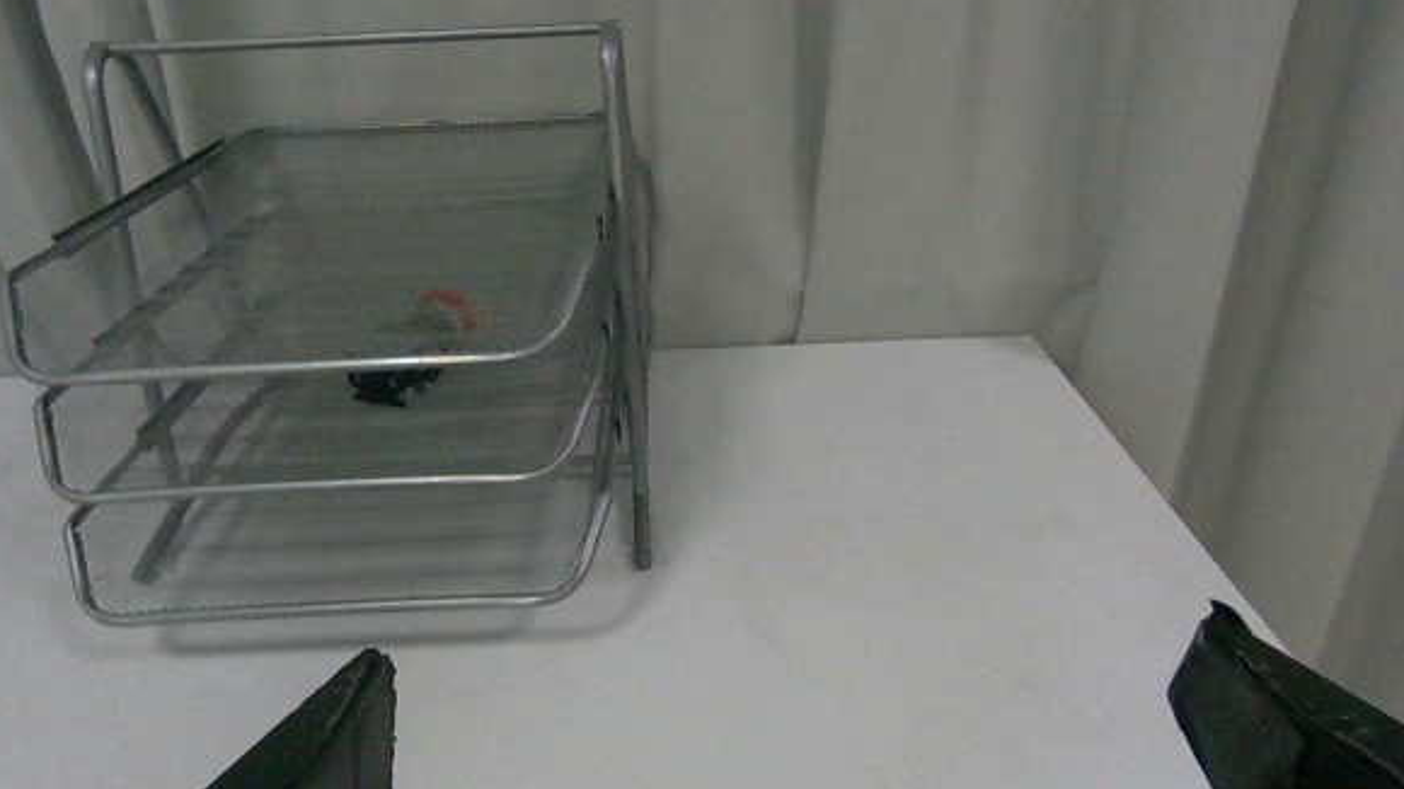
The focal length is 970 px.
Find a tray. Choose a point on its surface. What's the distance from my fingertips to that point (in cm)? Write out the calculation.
Where the fingertips would meet: pixel (747, 654), depth ≈ 10.0 cm
Tray: pixel (291, 250), depth ≈ 68.8 cm
Ahead = object depth - fingertip depth = 68.8 - 10.0 = 58.8 cm
Right of the fingertips ≈ -28.0 cm
Down from the fingertips ≈ -15.7 cm
Total distance = √(ahead² + right² + down²) = √(58.8² + (-28.0)² + (-15.7)²) = 67.0 cm
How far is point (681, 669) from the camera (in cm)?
46.8
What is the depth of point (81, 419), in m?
0.476
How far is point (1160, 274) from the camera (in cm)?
66.3
